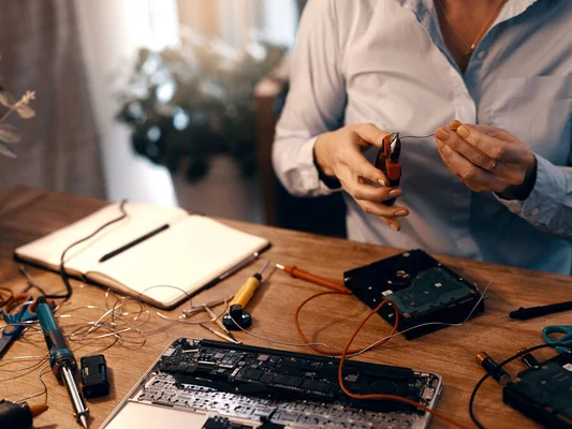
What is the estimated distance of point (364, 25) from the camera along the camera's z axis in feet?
4.05

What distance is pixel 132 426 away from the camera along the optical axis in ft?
2.49

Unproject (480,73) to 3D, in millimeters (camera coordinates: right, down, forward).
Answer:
(342, -249, 1166)

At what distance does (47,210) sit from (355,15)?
720 millimetres

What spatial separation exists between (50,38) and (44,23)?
0.05 metres

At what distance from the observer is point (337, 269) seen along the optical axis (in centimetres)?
107

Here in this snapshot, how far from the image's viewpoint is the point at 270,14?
2.52 meters

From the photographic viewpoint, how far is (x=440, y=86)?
1.19 m

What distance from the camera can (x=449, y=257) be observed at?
1068mm

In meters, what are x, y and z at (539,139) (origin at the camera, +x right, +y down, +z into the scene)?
(0.44, -0.13, 1.16)

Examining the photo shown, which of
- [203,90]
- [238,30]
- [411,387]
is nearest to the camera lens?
[411,387]

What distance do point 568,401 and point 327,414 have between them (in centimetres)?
26

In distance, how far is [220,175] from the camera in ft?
7.33

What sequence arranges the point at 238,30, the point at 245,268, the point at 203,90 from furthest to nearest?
the point at 238,30, the point at 203,90, the point at 245,268

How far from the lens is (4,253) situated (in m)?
1.19

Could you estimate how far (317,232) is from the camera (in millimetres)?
2084

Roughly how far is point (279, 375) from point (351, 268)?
32 cm

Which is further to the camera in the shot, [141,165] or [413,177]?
[141,165]

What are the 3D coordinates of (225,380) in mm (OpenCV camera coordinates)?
(-73, 202, 805)

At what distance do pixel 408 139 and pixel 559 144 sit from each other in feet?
0.86

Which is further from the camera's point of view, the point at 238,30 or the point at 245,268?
the point at 238,30

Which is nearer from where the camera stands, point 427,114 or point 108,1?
point 427,114

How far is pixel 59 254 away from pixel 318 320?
487 millimetres
